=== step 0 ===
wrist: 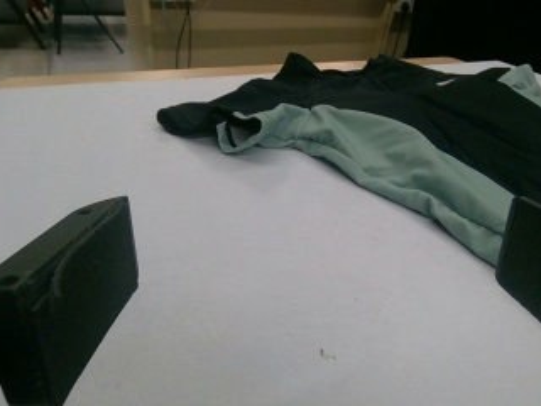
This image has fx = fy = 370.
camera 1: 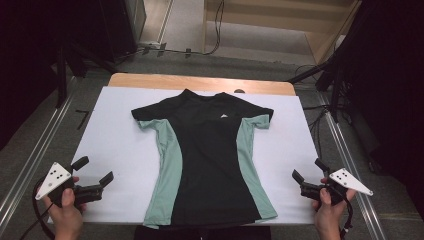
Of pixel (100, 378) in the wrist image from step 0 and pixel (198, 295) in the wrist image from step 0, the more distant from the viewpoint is pixel (198, 295) in the wrist image from step 0.
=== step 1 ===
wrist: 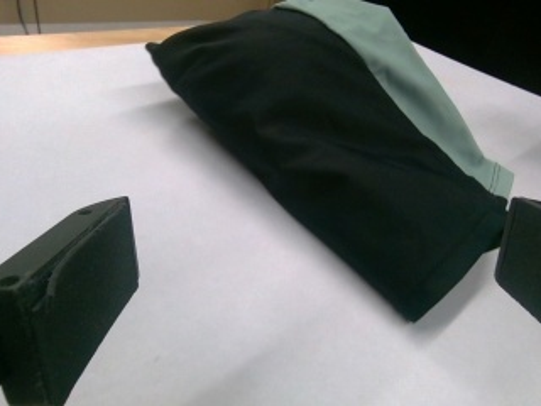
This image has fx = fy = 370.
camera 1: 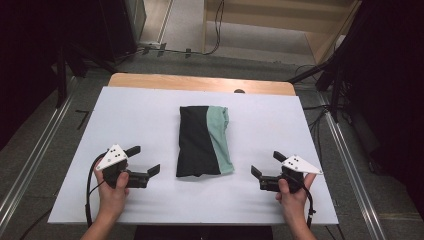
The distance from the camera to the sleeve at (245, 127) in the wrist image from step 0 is 28.7 cm.
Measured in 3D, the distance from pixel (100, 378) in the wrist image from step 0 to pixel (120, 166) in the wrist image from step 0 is 15.8 cm.
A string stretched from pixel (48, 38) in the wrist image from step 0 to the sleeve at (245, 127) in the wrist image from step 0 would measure 345.3 cm.
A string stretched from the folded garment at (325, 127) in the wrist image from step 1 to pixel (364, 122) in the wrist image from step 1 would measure 2.8 cm.
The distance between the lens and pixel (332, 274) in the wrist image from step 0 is 19.5 cm.
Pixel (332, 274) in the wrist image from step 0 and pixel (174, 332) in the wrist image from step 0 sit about 8.4 cm from each other.
